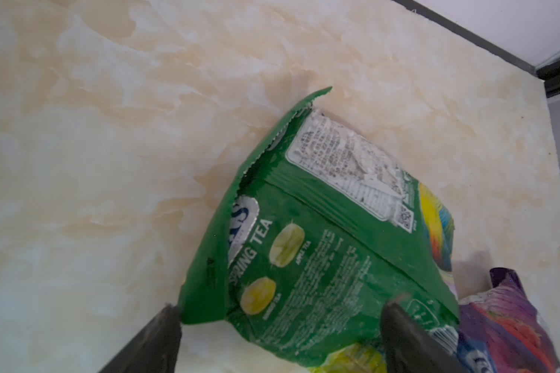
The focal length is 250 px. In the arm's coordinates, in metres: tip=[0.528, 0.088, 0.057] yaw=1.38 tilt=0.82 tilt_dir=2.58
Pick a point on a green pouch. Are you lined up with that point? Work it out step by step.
Green pouch: at (327, 238)
Going straight down, the gripper lands at: (274, 314)
Error right in the picture: about 0.020 m
Error up in the picture: about 0.028 m
Picture right, in the arm's axes = (cos(yaw), sin(yaw)) = (cos(1.38), sin(1.38)) = (0.190, 0.982)
Picture up, in the arm's axes = (-sin(yaw), cos(yaw)) = (-0.982, 0.190)
Move = error right * picture right + error up * picture up = 0.020 * (0.190, 0.982) + 0.028 * (-0.982, 0.190) = (-0.024, 0.025) m
Target = tip + move = (0.528, 0.088) + (-0.024, 0.025) = (0.504, 0.113) m
Length of the move = sqrt((-0.024)^2 + 0.025^2) = 0.035 m
Lined up (within 0.02 m)? 0.035 >= 0.02, so no
